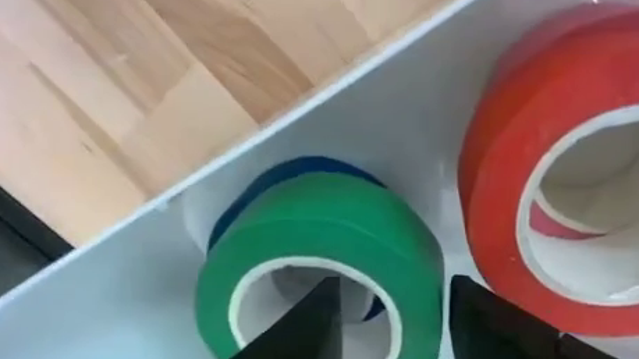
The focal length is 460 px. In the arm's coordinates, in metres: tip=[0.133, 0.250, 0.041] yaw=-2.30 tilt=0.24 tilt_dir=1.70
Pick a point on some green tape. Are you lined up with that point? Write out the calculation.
Green tape: pixel (320, 220)
Where the gripper would land: (406, 301)
Gap right in the image ≈ -0.019 m
Gap up in the image ≈ 0.022 m
Image right, in the arm's axes = (cos(yaw), sin(yaw)) = (cos(-2.30), sin(-2.30)) = (-0.666, -0.746)
Image up, in the arm's axes = (-sin(yaw), cos(yaw)) = (0.746, -0.666)
Move = gap right × image right + gap up × image up = -0.019 × (-0.666, -0.746) + 0.022 × (0.746, -0.666) = (0.029, 0.000) m
New position = tip + move = (0.133, 0.250) + (0.029, 0.000) = (0.162, 0.250) m
Distance to move = √(0.029² + 0.000²) = 0.029 m
Lined up (within 0.02 m)? 0.029 ≥ 0.02, so no
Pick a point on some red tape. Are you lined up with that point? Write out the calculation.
Red tape: pixel (622, 164)
Where the gripper would land: (406, 301)
Gap right in the image ≈ 0.057 m
Gap up in the image ≈ 0.020 m
Image right, in the arm's axes = (cos(yaw), sin(yaw)) = (cos(-2.30), sin(-2.30)) = (-0.666, -0.746)
Image up, in the arm's axes = (-sin(yaw), cos(yaw)) = (0.746, -0.666)
Move = gap right × image right + gap up × image up = 0.057 × (-0.666, -0.746) + 0.020 × (0.746, -0.666) = (-0.023, -0.056) m
New position = tip + move = (0.133, 0.250) + (-0.023, -0.056) = (0.110, 0.194) m
Distance to move = √((-0.023)² + (-0.056)²) = 0.061 m
Lined up (within 0.02 m)? 0.061 ≥ 0.02, so no
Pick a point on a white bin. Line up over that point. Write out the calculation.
White bin: pixel (87, 324)
Where the gripper would land: (406, 301)
Gap right in the image ≈ -0.081 m
Gap up in the image ≈ -0.010 m
Image right, in the arm's axes = (cos(yaw), sin(yaw)) = (cos(-2.30), sin(-2.30)) = (-0.666, -0.746)
Image up, in the arm's axes = (-sin(yaw), cos(yaw)) = (0.746, -0.666)
Move = gap right × image right + gap up × image up = -0.081 × (-0.666, -0.746) + (-0.010) × (0.746, -0.666) = (0.046, 0.067) m
New position = tip + move = (0.133, 0.250) + (0.046, 0.067) = (0.179, 0.317) m
Distance to move = √(0.046² + 0.067²) = 0.081 m
Lined up before the move (within 0.02 m)? 0.081 ≥ 0.02, so no
